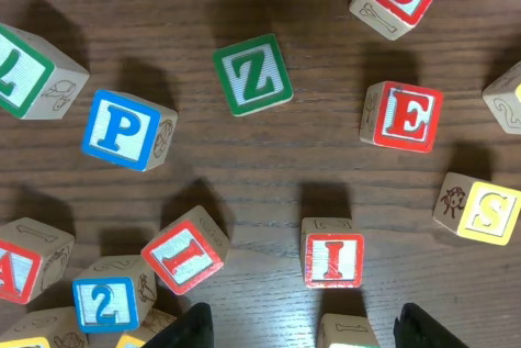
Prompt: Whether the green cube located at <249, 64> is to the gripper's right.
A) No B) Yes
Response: A

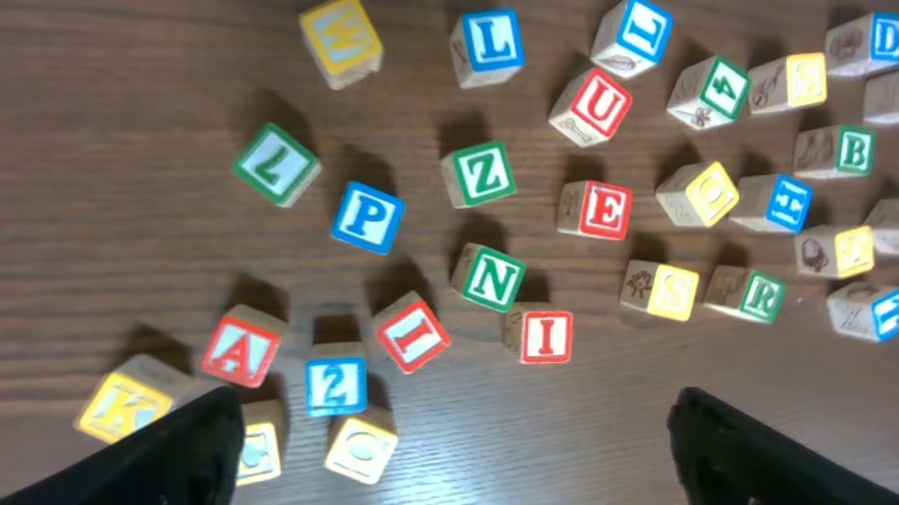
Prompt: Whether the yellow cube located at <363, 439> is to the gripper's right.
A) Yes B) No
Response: B

